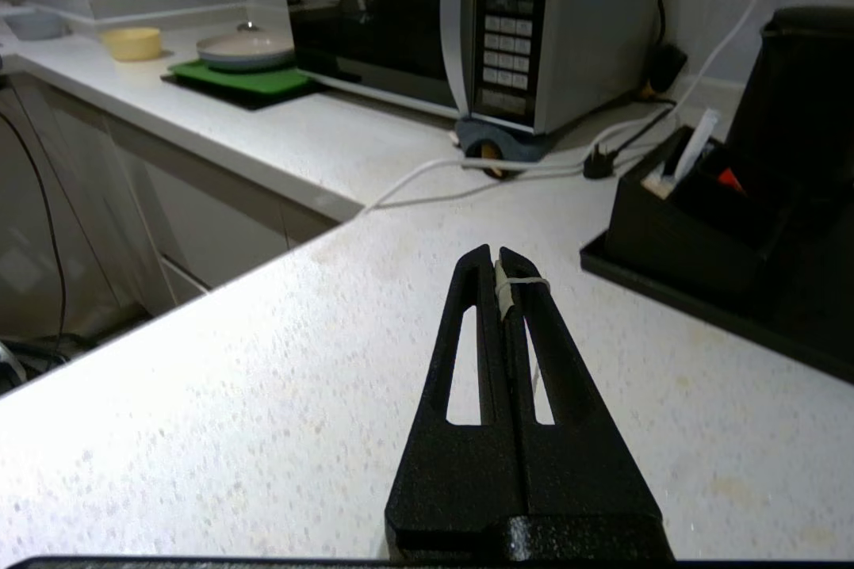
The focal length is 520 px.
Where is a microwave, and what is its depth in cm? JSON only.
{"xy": [518, 64], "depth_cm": 60.5}
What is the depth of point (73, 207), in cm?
134.2
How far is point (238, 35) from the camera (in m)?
1.009
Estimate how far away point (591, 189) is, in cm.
59.3
